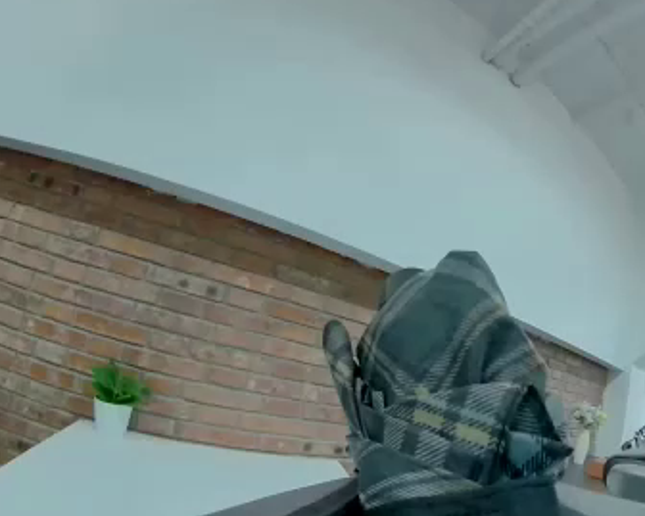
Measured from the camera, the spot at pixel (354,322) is 41.6 inches away.
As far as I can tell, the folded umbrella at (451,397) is 2.8 inches from the camera.
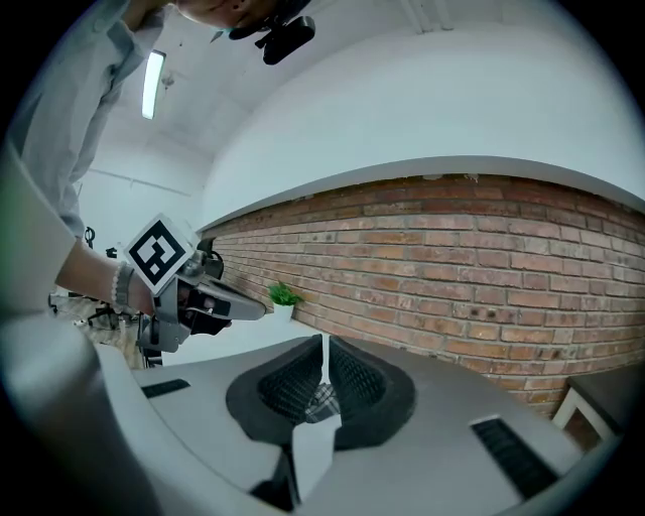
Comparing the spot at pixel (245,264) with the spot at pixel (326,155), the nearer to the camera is the spot at pixel (326,155).
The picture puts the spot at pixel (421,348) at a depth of 18.1 inches.
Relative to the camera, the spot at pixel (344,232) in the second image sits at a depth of 28.0 inches.
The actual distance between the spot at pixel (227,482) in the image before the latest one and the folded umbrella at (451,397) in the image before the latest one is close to 33.1 inches.
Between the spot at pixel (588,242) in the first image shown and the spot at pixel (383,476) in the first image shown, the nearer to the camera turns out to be the spot at pixel (383,476) in the first image shown.
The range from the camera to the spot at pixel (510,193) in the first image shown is 49.7 inches.
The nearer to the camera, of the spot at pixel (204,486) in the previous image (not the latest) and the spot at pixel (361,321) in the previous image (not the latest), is the spot at pixel (204,486) in the previous image (not the latest).
